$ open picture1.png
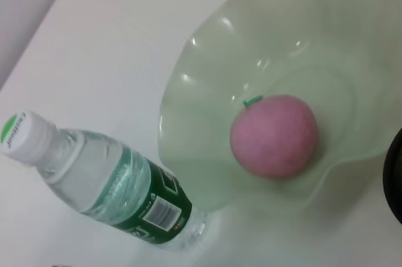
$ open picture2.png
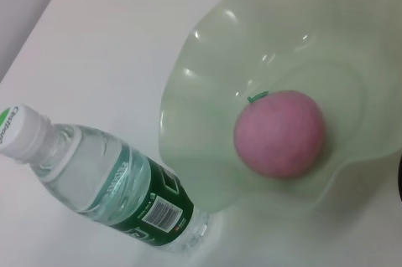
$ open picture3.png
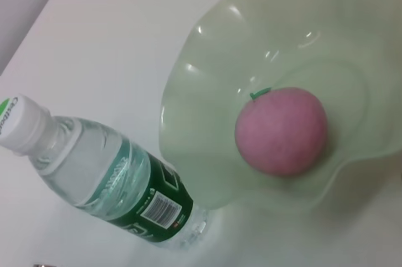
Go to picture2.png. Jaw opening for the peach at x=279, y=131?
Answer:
6.5cm
